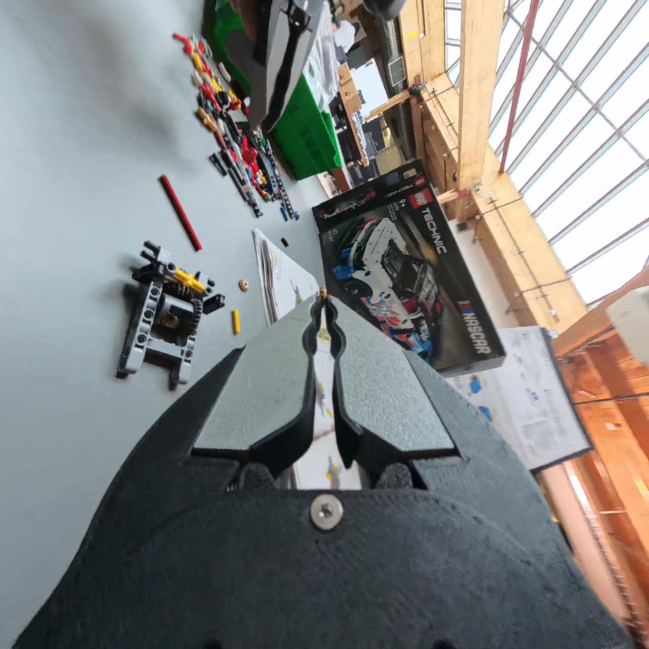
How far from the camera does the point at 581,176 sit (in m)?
4.92

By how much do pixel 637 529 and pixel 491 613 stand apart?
6.53 metres

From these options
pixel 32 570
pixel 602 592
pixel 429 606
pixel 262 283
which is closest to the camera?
pixel 429 606

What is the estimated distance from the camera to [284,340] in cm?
10.1

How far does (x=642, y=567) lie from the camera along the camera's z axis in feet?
13.29

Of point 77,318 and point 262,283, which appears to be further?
point 262,283

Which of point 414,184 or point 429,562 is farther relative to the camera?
point 414,184

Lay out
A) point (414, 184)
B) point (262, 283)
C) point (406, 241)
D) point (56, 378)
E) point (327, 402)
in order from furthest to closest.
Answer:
1. point (414, 184)
2. point (406, 241)
3. point (327, 402)
4. point (262, 283)
5. point (56, 378)

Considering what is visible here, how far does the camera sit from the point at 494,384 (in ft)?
1.88

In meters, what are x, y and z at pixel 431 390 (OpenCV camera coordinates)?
(0.032, 0.019, 0.080)

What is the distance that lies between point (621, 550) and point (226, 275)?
7.14 m

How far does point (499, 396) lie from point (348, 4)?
274.86 inches

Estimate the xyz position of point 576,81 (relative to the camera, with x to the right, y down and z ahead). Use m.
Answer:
(4.169, -4.013, 4.499)

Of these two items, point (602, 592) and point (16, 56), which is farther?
point (602, 592)

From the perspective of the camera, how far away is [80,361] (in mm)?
136

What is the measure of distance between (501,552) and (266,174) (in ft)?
1.54

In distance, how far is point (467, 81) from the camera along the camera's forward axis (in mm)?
4580

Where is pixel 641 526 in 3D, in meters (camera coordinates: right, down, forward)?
(4.474, 2.851, 3.844)

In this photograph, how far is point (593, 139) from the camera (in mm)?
4518

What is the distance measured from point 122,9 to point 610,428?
6.60 metres

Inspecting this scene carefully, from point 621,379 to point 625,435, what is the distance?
90.3 cm

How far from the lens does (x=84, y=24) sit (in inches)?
7.84

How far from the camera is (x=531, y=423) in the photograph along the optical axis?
56.4 centimetres
